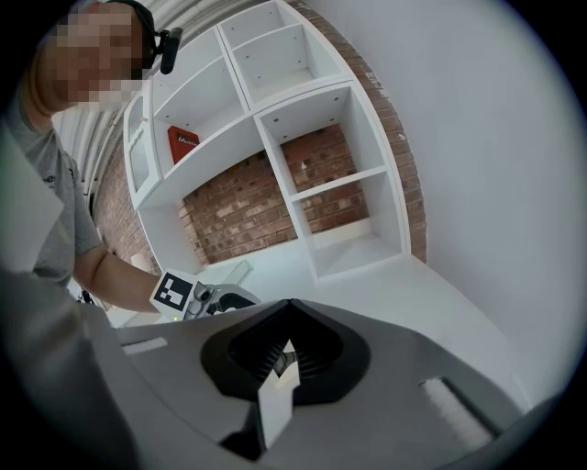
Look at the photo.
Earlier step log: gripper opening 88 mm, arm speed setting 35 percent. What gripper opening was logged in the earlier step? 88 mm
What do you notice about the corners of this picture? The corners are dark, as happens with a very wide fisheye lens.
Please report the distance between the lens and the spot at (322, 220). 0.651 m
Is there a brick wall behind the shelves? Yes, there is.
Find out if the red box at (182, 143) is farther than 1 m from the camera no
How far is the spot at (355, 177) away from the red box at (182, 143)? 0.708 m
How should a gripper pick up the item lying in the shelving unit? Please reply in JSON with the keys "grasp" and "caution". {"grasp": "close gently on two opposite sides", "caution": "avoid bumping the shelf walls while lifting it out"}
